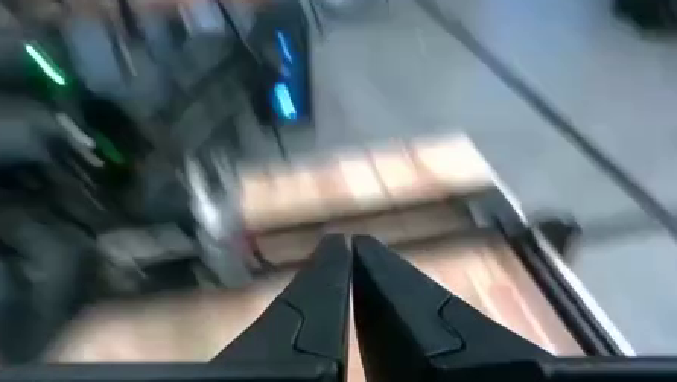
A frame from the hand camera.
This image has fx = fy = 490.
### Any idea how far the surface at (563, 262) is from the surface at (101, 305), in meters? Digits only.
0.456

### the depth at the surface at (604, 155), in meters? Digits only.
1.994

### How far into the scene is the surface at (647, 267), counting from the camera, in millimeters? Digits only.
1568

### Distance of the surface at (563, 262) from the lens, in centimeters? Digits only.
50.2

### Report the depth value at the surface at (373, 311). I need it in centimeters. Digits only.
8.7

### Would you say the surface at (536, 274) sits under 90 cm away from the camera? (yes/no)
Yes.

